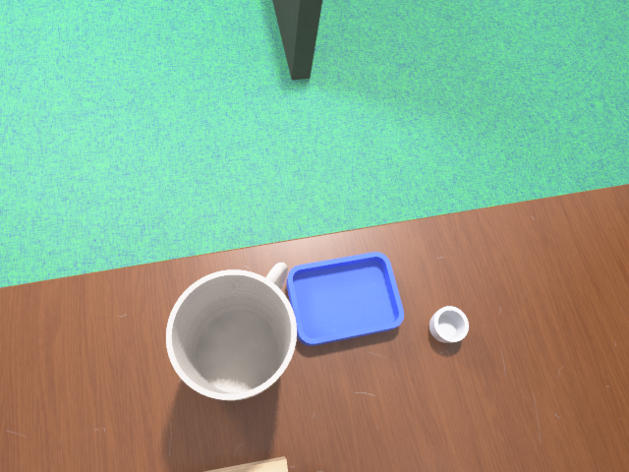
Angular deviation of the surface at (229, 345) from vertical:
90°
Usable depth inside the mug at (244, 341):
5 inches
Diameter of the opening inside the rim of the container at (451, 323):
1 inch
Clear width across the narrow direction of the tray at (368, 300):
3 inches
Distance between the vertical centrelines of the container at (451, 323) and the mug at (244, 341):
9 inches
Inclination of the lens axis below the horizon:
68°
